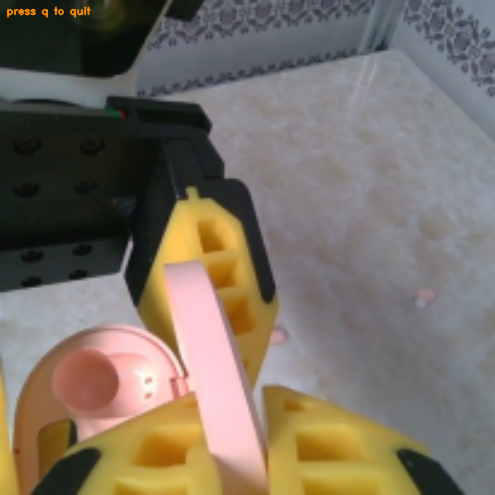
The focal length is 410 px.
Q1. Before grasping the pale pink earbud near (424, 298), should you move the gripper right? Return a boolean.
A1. True

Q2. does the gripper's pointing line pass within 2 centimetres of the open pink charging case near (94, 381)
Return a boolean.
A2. False

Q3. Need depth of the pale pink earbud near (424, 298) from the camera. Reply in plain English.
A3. The camera is 45.3 centimetres from the pale pink earbud near (424, 298).

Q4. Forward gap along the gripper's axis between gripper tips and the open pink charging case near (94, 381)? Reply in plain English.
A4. About 0.8 centimetres, forward only.

